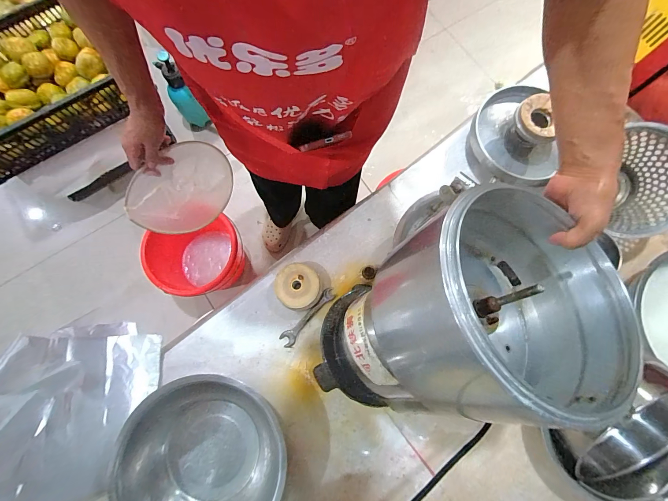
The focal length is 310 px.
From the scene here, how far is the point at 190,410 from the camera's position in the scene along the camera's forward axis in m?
0.64

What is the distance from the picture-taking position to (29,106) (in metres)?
0.96

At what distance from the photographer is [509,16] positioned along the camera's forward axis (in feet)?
4.33

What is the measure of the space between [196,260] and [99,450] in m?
0.73

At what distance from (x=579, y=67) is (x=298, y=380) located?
682 millimetres

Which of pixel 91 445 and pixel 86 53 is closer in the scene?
pixel 91 445

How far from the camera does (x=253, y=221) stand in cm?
126.7

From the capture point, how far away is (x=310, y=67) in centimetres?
26.9

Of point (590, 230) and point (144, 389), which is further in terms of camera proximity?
point (144, 389)

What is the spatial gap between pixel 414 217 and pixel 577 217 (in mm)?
359

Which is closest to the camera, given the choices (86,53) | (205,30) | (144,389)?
(205,30)

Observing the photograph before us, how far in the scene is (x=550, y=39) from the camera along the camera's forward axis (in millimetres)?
328

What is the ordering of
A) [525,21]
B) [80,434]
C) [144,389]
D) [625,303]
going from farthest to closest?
[525,21]
[144,389]
[80,434]
[625,303]

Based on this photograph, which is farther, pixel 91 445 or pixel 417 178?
pixel 417 178

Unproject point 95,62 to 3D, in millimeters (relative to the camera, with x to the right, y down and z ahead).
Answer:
(-779, -615, 1004)

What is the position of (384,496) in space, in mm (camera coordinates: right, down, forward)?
(103, 503, 627)

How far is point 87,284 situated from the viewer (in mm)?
1204

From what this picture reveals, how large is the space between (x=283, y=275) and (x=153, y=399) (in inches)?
13.58

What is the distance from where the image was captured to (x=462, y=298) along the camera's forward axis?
0.849 ft

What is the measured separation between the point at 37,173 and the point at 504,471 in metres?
1.57

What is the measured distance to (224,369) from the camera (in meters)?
0.67

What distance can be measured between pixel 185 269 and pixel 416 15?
1164mm

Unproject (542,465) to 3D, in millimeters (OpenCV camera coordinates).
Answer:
(430, 442, 632)
